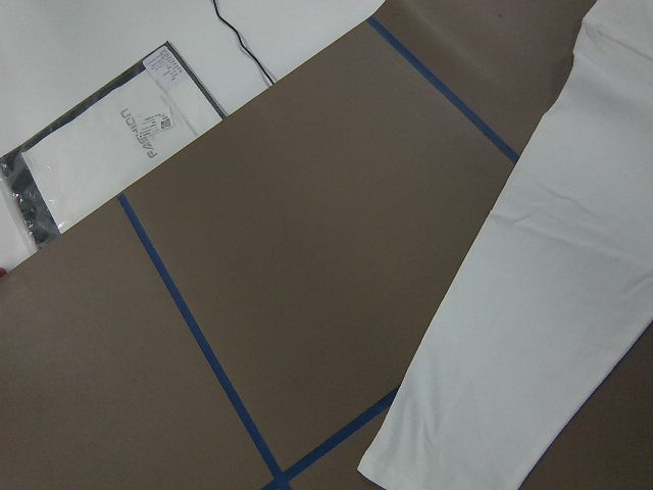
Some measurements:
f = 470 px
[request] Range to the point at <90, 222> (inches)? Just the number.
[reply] 23.9
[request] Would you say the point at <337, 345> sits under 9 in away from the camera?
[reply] nope
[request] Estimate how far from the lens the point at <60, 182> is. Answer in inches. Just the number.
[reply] 30.5
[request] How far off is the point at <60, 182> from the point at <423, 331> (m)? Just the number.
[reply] 0.636
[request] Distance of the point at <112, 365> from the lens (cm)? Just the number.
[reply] 53.8
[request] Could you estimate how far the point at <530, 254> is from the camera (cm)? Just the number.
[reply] 49.2
